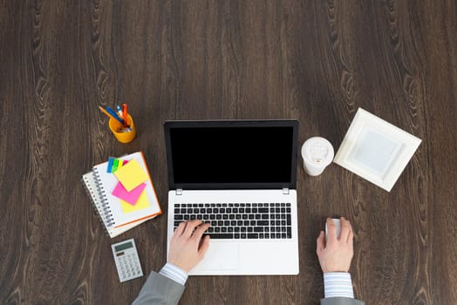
[INFO] object width the laptop: 0.39 metres
[INFO] longest extent of the laptop keyboard: 0.34 metres
[INFO] est. length of the white calculator: 0.11 metres
[INFO] straight-line distance the laptop keyboard at (239, 220) to the white calculator at (126, 260): 0.34 metres
[INFO] the white calculator measured width: 0.07 metres
[INFO] breadth of the white disposable coffee cup: 0.09 metres
